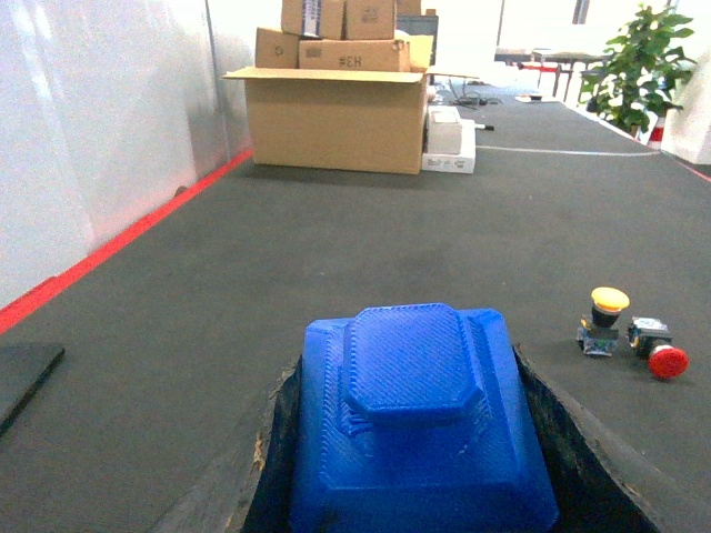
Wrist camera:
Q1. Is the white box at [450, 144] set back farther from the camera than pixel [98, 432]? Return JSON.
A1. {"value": true}

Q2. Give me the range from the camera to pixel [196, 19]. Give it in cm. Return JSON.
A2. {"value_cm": 107.8}

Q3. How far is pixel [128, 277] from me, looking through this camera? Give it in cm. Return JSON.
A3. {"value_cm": 70.4}

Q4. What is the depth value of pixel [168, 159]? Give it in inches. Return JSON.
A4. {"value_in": 39.7}

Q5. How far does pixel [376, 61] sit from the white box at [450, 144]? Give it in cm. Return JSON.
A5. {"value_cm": 28.3}

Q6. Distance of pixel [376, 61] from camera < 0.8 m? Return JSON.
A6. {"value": false}

